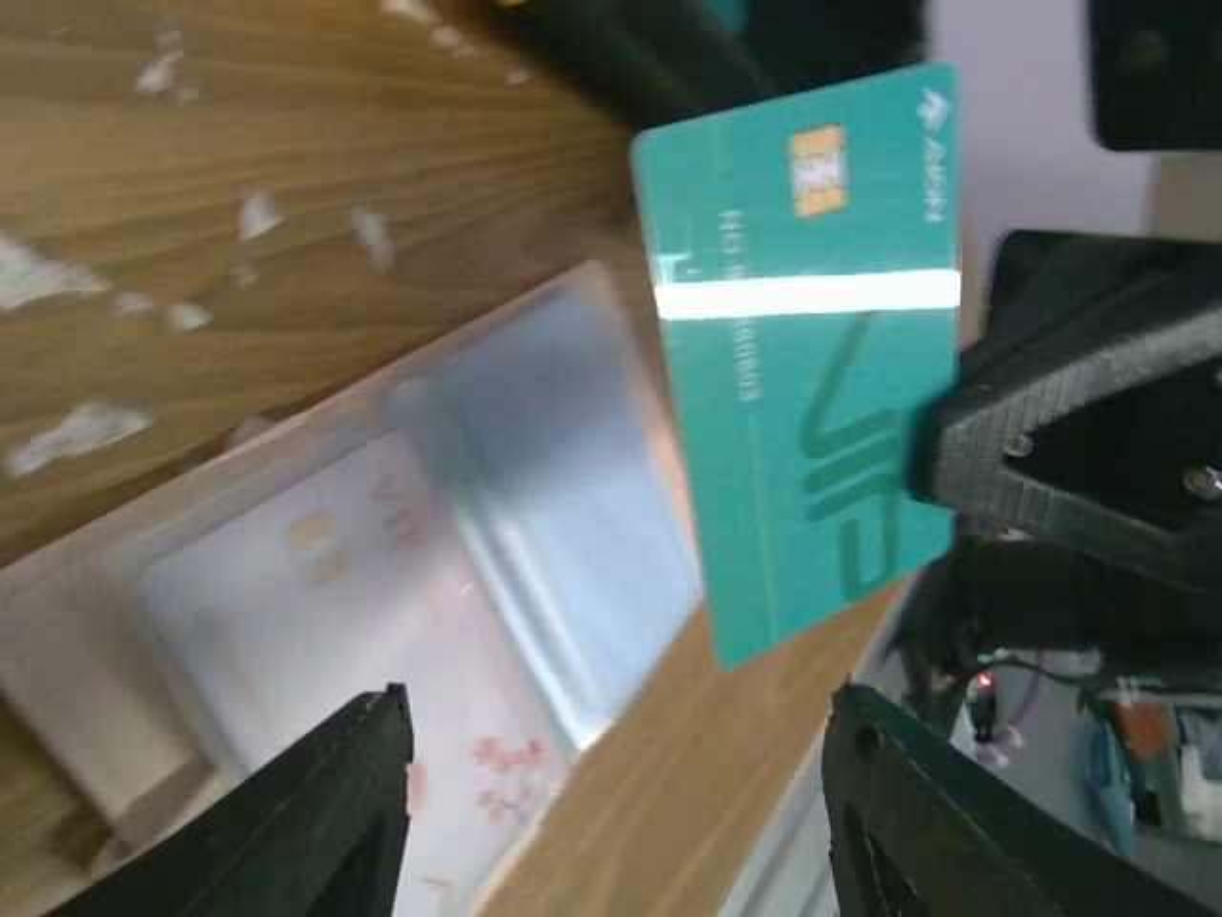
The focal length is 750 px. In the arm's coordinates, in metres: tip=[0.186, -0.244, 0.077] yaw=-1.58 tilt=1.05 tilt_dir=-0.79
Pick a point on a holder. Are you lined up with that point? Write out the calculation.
Holder: pixel (554, 490)
Spot straight below the gripper: (326, 706)
Error right in the picture: about 0.058 m
Error up in the picture: about 0.048 m
Picture right, in the arm's axes = (cos(yaw), sin(yaw)) = (cos(-1.58), sin(-1.58)) = (-0.009, -1.000)
Picture up, in the arm's axes = (-sin(yaw), cos(yaw)) = (1.000, -0.009)
Move = error right * picture right + error up * picture up = 0.058 * (-0.009, -1.000) + 0.048 * (1.000, -0.009) = (0.047, -0.058) m
Target = tip + move = (0.186, -0.244) + (0.047, -0.058) = (0.233, -0.302) m
Distance to move = sqrt(0.047^2 + (-0.058)^2) = 0.075 m
Lined up (within 0.02 m)? 0.075 >= 0.02, so no
